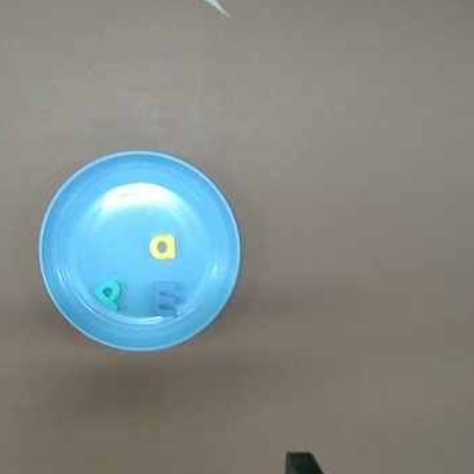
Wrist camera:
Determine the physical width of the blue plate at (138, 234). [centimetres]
About 19.7 cm.

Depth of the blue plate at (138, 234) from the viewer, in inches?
About 21.3 in.

